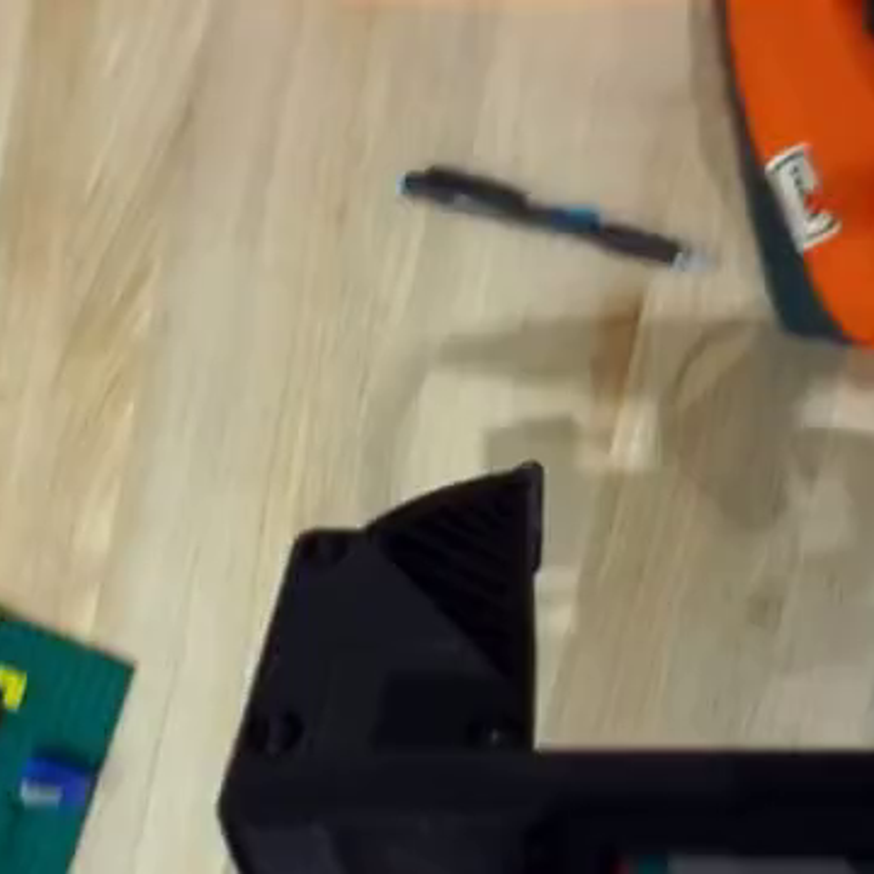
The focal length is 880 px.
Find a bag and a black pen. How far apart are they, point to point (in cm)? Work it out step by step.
Bag: at (867, 171), depth ≈ 31.2 cm
Black pen: at (540, 214), depth ≈ 39.4 cm
Difference in the image plane ≈ 11.6 cm
Depth difference = 39.4 - 31.2 = 8.2 cm
Straight-line distance = sqrt(difference in the image plane^2 + depth difference^2) = sqrt(11.6^2 + 8.2^2) = 14.2 cm
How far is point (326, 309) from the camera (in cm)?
41.4
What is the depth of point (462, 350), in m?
0.407
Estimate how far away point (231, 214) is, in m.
0.418
